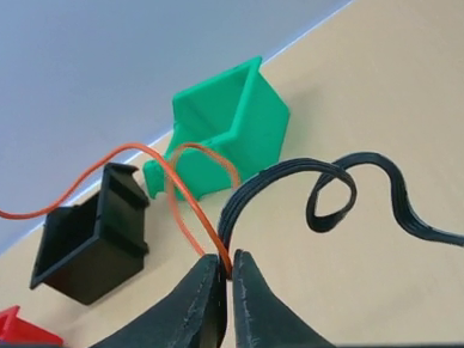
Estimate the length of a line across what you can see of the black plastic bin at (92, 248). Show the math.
Real span ≈ 18.0 cm
Edge pixels: (79, 301), (115, 163)
Span in pixels = √((115 − 79)² + (301 − 163)²) = 143 px
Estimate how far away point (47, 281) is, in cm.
54.3
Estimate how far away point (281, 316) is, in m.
0.094
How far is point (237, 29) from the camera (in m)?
0.646
